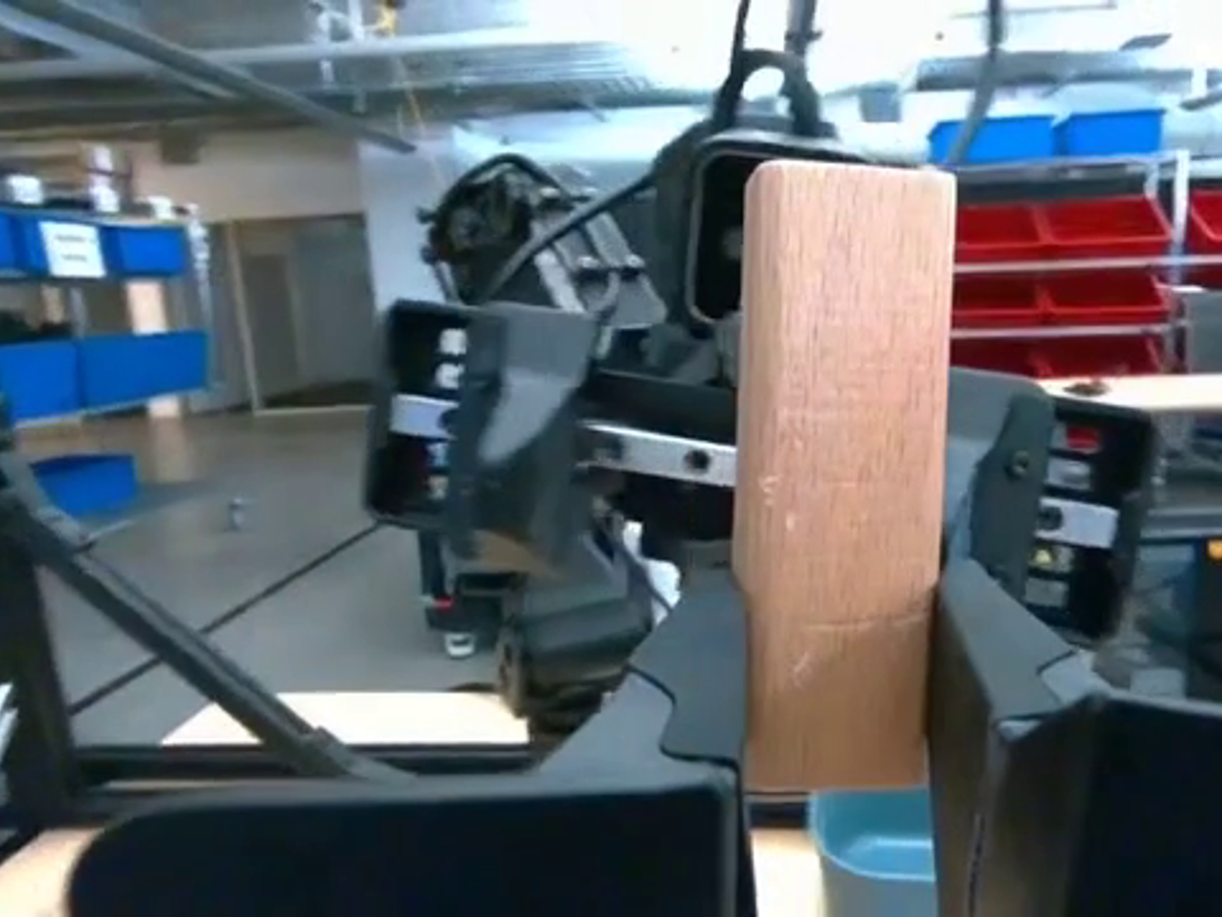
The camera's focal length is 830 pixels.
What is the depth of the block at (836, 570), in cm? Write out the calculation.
Physical span ~ 7.3 cm
Opposite edges: (829, 791), (850, 167)
Span in pixels = sqrt((850 - 829)**2 + (791 - 167)**2) = 624 px
Depth = focal length * physical span / span in pixels = 830 * 7.3 / 624 = 9.7 cm
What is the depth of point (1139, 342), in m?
3.676
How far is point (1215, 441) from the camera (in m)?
3.241
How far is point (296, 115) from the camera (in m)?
4.622
